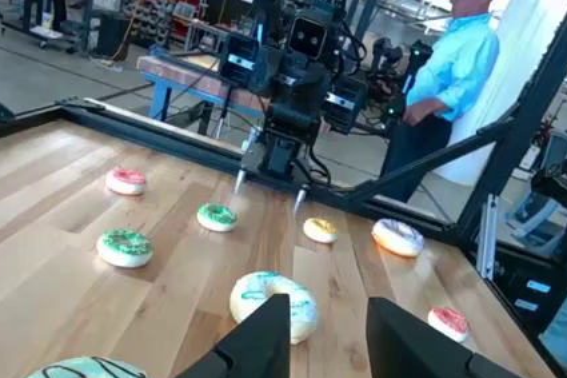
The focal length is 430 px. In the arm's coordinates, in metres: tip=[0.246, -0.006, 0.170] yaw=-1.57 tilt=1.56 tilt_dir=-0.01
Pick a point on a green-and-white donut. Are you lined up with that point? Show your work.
Green-and-white donut: pixel (260, 285)
Where the gripper would land, going straight down: below the picture
Gap right in the picture ≈ -0.006 m
Gap up in the picture ≈ 0.264 m
Picture right, in the arm's axes = (cos(yaw), sin(yaw)) = (cos(-1.57), sin(-1.57)) = (0.001, -1.000)
Picture up, in the arm's axes = (-sin(yaw), cos(yaw)) = (1.000, 0.001)
Move = gap right · picture right + gap up · picture up = -0.006 · (0.001, -1.000) + 0.264 · (1.000, 0.001) = (0.264, 0.006) m
Goal = tip + move = (0.246, -0.006) + (0.264, 0.006) = (0.510, 0.000) m
Length of the move = √(0.264² + 0.006²) = 0.264 m
Lined up (within 0.02 m)? 0.264 ≥ 0.02, so no
